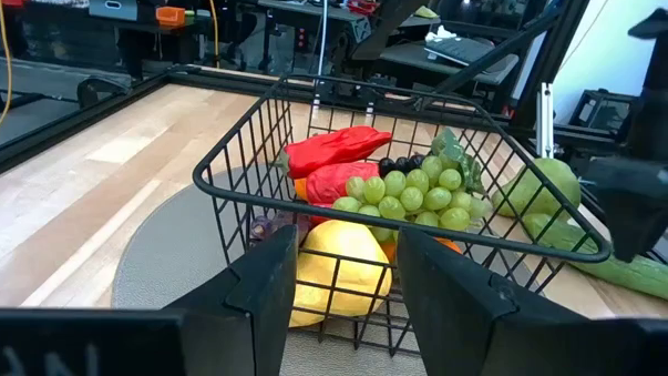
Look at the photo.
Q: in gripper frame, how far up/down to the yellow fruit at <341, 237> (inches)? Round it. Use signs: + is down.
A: 3
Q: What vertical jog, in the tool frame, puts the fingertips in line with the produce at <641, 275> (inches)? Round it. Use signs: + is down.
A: 6
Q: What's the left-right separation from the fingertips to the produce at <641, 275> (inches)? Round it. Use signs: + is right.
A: 12
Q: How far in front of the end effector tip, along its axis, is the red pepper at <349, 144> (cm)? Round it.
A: 27
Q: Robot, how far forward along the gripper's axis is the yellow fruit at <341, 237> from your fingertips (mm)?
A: 135
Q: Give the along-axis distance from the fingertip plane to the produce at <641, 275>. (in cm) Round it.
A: 19
